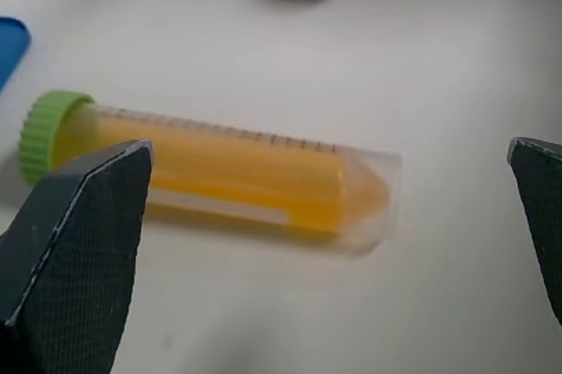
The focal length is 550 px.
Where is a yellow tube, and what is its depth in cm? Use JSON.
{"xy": [211, 172], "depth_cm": 17.1}
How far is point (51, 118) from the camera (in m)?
0.172
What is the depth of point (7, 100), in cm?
21.9
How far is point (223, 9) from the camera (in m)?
0.261
